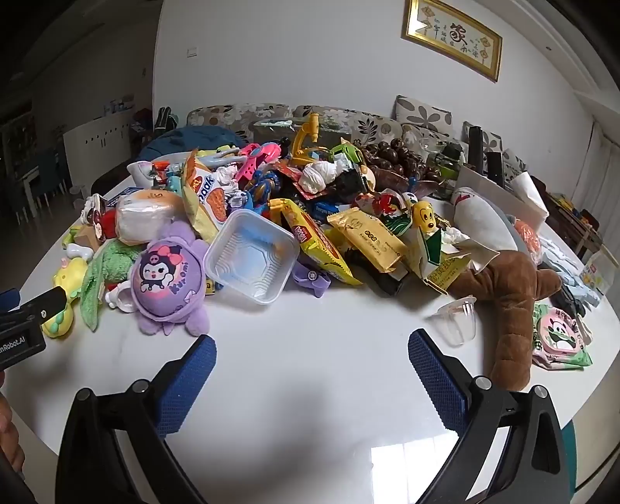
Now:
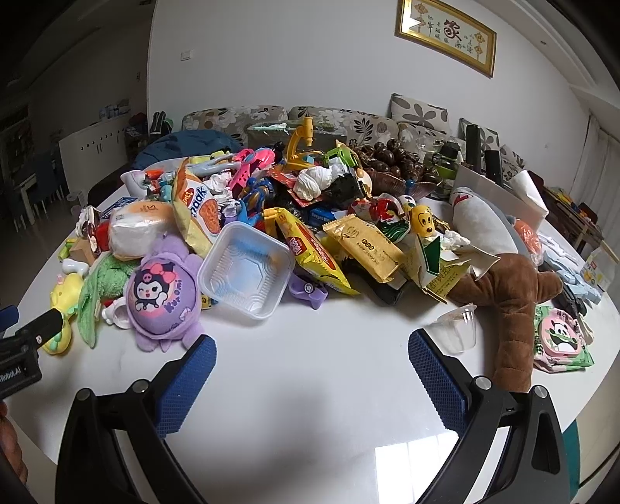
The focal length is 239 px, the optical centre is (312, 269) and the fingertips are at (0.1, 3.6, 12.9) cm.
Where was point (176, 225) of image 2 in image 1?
[184, 210]
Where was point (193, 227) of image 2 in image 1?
[201, 213]
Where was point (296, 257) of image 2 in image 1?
[301, 244]
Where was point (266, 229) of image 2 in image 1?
[272, 218]
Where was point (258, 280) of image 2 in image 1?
[262, 267]
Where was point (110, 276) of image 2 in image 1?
[115, 260]
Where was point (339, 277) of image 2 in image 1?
[342, 266]
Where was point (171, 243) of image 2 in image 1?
[178, 228]
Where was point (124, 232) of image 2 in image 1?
[132, 216]
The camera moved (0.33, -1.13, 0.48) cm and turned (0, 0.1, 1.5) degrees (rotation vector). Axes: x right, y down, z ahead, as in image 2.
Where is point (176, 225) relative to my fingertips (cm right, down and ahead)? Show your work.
In image 1: (184, 210)
Lens distortion: too large to triangulate
Depth by eye ~ 20.3 cm
Right of the camera ~ -13.2 cm
Down from the camera ~ -4.3 cm
From the fingertips = (right, down, depth) - fingertips = (-13.2, -4.3, 20.3) - (0.1, 3.6, 12.9) = (-13.3, -7.9, 7.4) cm
Between the fingers? no
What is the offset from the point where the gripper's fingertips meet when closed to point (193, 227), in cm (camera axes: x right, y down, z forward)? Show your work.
In image 1: (201, 213)
Lens distortion: too large to triangulate
Depth by eye ~ 20.2 cm
Right of the camera ~ -11.1 cm
Down from the camera ~ -4.0 cm
From the fingertips = (right, down, depth) - fingertips = (-11.1, -4.0, 20.2) - (0.1, 3.6, 12.9) = (-11.2, -7.6, 7.3) cm
Between the fingers? no
